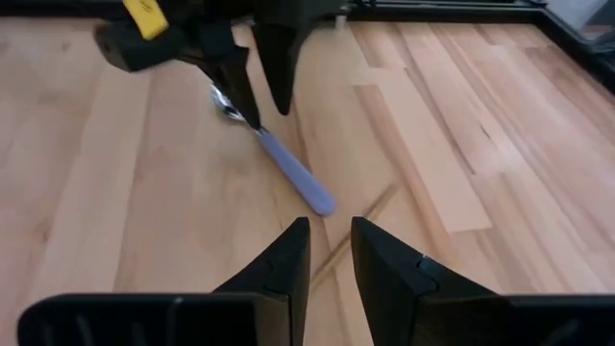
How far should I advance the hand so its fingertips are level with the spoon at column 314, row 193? Approx. 0.122 meters
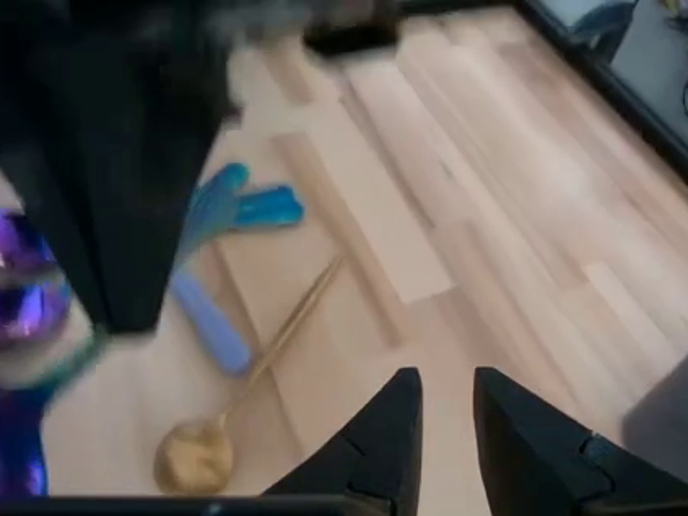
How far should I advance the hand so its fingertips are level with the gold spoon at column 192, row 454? Approx. 0.121 meters
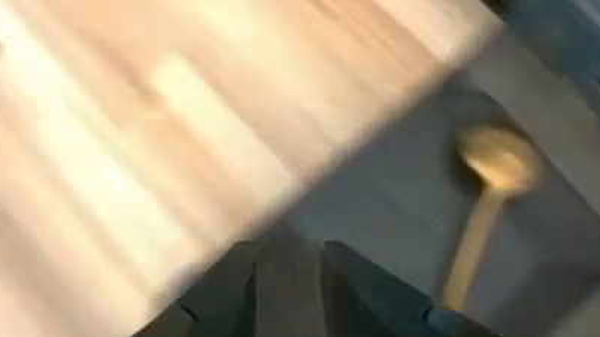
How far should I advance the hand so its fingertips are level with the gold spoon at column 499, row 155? Approx. 0.115 meters
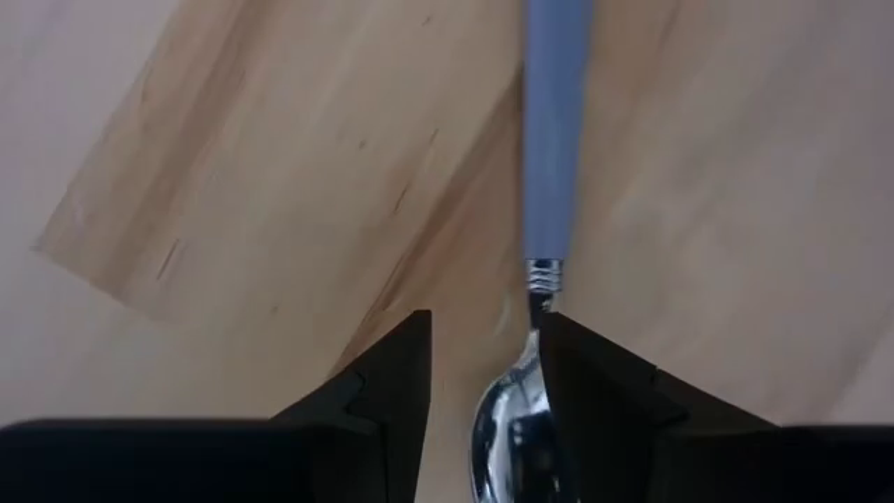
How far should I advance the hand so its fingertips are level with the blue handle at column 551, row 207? Approx. 0.025 meters
